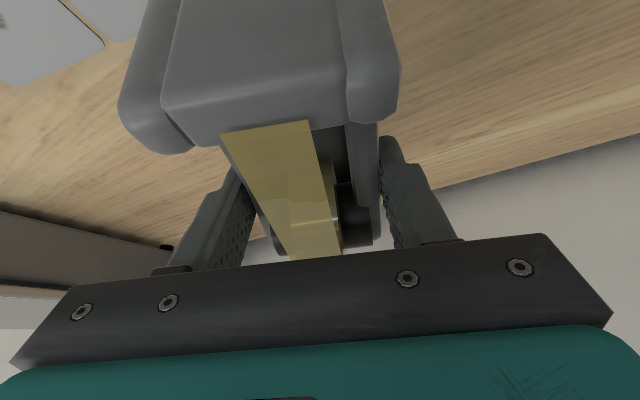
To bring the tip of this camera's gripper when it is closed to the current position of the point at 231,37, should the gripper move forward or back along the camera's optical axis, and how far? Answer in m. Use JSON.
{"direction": "back", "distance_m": 0.090}

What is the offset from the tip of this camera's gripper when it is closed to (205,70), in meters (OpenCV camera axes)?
(-0.020, -0.007, -0.093)

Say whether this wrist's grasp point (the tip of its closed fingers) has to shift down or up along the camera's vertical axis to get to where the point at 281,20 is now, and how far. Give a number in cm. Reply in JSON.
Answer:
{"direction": "up", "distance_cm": 1.9}

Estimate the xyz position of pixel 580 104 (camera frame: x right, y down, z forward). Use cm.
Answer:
(23.0, -8.4, 26.5)

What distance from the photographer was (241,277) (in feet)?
0.219

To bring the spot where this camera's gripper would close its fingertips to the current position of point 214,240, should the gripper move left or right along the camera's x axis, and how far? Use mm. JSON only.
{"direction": "left", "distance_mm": 33}

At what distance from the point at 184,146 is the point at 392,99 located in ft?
0.151

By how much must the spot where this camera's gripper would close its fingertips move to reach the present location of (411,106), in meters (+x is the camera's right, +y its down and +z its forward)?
(0.079, -0.060, 0.100)

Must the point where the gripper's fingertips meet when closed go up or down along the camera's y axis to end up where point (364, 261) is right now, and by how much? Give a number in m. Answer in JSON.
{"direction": "down", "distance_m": 0.031}

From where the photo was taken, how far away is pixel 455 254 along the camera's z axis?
62 millimetres

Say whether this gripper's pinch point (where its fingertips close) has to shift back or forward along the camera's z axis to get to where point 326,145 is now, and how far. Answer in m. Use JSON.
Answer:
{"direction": "back", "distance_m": 0.026}

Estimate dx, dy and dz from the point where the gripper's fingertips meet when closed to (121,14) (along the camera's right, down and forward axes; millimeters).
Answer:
(-108, -85, 15)

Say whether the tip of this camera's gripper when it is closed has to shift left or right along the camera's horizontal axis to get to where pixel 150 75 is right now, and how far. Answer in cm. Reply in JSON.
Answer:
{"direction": "left", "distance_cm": 3.2}

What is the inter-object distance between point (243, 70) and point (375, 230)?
0.340 feet

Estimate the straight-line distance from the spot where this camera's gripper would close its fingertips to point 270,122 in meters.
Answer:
0.089

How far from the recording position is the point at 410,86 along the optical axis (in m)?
0.232

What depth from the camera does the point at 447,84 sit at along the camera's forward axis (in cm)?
23.3

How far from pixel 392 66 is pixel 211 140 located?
41mm

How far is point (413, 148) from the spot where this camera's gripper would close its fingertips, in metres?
0.186

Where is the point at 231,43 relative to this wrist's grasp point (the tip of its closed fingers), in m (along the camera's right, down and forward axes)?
(-0.016, -0.014, -0.091)
